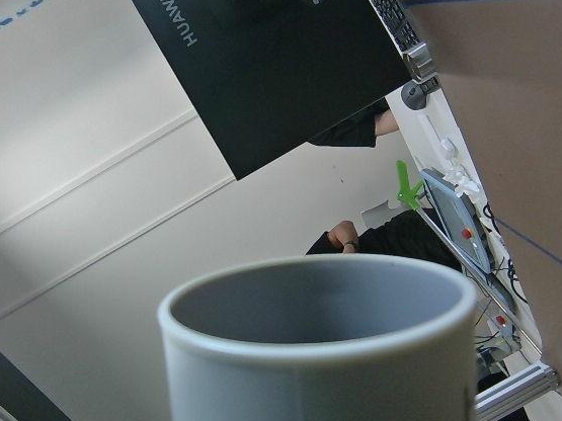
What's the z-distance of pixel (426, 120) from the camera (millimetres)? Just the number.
1190

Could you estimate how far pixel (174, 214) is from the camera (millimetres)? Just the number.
2734

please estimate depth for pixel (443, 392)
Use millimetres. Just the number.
102

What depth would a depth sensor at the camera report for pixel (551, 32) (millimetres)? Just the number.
424

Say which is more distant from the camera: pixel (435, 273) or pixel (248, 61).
pixel (248, 61)

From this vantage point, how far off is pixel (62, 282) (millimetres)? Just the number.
2765

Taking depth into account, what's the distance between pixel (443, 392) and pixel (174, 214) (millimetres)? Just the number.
2713

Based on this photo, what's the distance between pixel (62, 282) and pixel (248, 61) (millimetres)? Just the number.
2480

